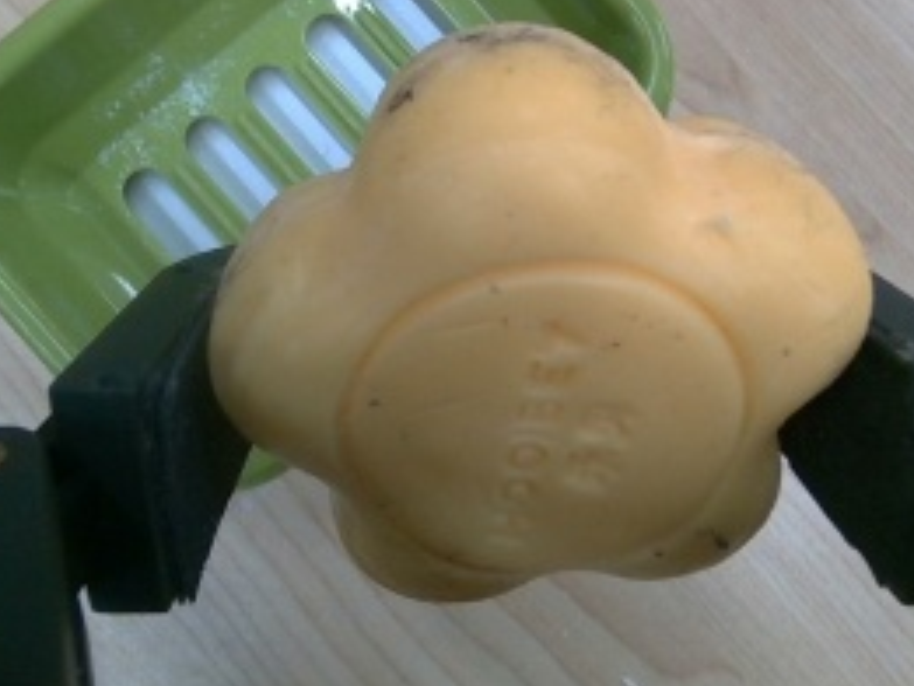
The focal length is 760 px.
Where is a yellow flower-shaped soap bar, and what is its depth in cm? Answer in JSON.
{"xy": [541, 309], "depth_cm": 6.3}
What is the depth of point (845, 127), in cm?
18.6
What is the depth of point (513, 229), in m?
0.061
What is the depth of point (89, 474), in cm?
6.7
